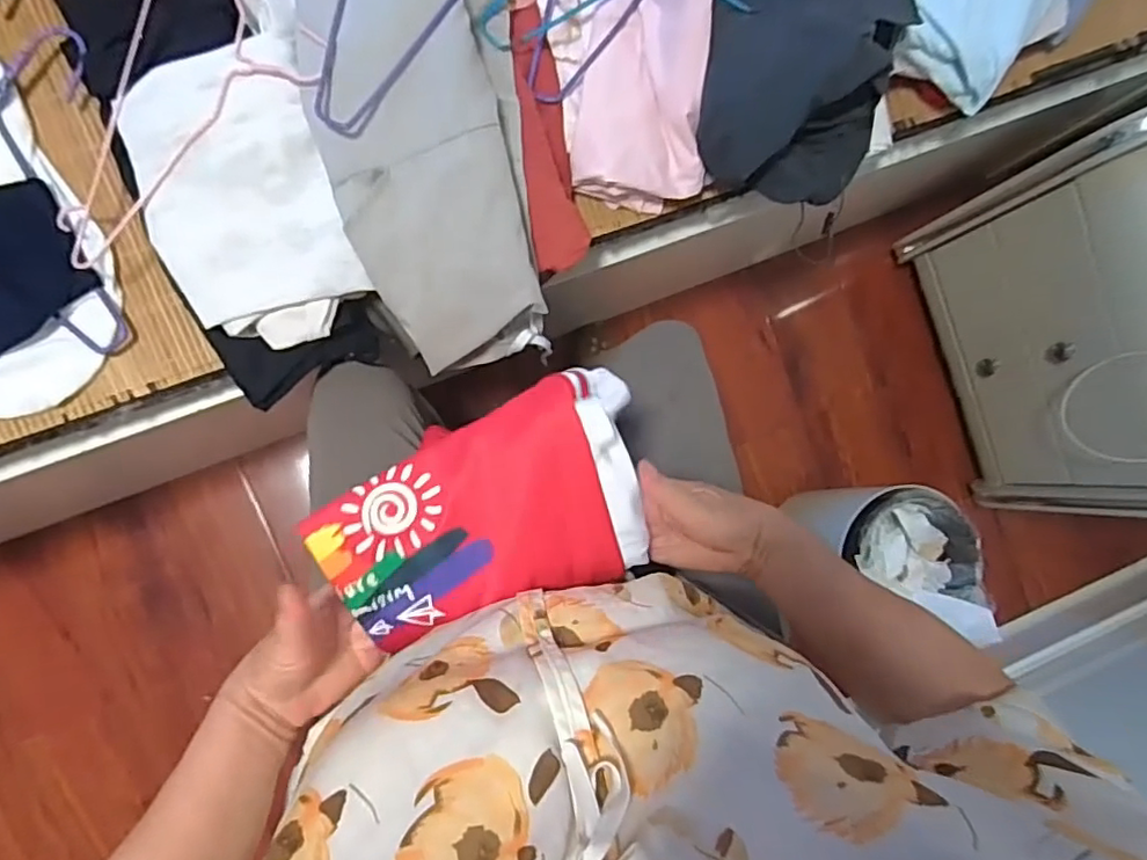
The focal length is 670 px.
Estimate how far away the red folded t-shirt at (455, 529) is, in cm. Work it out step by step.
Edge pixels: (310, 556), (629, 455)
Actual size ≈ 21.9 cm
Size in pixels = √((629 - 310)² + (556 - 455)²) = 335 px
Depth = focal length × actual size / size in pixels = 670 × 21.9 / 335 = 43.8 cm
